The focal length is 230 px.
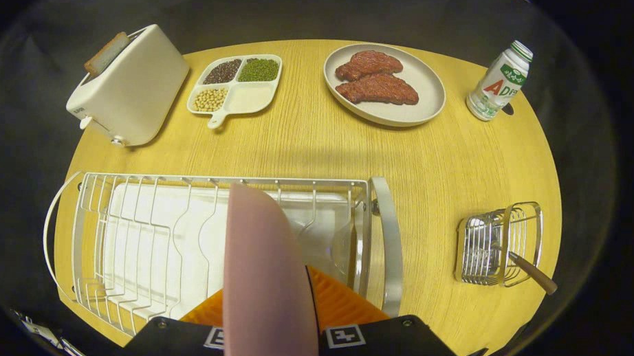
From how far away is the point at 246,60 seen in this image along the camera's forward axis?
36.1 cm

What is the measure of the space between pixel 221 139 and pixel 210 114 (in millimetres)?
67

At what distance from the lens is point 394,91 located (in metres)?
0.307

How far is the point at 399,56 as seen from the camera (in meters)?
0.346

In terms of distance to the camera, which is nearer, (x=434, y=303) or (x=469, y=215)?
(x=434, y=303)

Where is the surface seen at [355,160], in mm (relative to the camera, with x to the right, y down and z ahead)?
(49, -25, 282)

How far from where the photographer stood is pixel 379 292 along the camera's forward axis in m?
0.215

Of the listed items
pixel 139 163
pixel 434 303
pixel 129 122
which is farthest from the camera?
pixel 139 163

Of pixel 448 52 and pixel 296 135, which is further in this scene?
pixel 448 52

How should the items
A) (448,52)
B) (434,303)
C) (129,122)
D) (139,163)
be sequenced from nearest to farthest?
(434,303) < (129,122) < (139,163) < (448,52)

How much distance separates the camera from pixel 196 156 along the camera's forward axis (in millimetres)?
294

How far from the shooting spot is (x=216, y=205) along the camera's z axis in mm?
253

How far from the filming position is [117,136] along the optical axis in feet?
0.815

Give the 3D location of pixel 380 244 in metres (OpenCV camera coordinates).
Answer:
(0.074, 0.085, 0.238)

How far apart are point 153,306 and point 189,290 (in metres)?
0.077

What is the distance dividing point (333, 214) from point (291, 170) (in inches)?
3.29

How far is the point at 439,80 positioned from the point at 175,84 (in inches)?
18.46

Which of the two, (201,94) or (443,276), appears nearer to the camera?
(443,276)

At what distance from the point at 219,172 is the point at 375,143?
0.697 feet

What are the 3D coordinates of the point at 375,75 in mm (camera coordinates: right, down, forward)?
(100, -188, 322)

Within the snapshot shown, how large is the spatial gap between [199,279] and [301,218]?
0.503 feet

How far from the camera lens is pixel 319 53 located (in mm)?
384

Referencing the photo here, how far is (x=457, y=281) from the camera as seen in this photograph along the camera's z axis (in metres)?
0.211
